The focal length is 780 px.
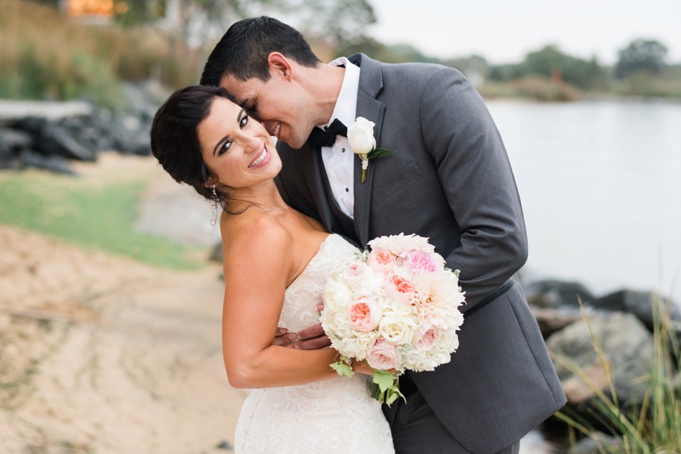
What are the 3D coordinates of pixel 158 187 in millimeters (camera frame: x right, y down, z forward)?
(-2943, -636, 12654)

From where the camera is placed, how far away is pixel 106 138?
15.1 meters

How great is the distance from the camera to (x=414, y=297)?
6.67 ft

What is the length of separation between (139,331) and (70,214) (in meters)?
3.95

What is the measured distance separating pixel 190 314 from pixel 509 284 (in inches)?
203

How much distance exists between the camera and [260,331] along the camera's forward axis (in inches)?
85.4

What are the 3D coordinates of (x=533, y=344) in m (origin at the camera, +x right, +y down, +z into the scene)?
(0.59, 0.36, 2.38)

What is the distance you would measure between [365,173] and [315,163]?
0.24 m

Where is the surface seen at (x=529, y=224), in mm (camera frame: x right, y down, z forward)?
(4279, -64, 17702)

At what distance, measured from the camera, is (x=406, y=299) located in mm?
2030

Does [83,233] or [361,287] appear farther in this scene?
[83,233]

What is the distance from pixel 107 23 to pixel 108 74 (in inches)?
250

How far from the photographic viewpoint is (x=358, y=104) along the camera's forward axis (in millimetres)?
2369

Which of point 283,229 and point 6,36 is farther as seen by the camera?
point 6,36

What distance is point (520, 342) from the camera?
2.35 metres

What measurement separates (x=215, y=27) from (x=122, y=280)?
615 inches

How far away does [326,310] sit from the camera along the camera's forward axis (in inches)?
82.2

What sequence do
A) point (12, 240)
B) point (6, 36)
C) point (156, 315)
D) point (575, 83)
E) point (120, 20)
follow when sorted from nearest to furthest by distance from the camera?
point (156, 315), point (12, 240), point (6, 36), point (120, 20), point (575, 83)

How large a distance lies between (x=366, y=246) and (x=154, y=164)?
12881mm

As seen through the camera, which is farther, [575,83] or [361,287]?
[575,83]

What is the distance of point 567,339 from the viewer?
673 cm

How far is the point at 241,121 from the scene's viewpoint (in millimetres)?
2299

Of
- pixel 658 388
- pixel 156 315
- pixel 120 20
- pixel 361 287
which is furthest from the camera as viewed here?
pixel 120 20
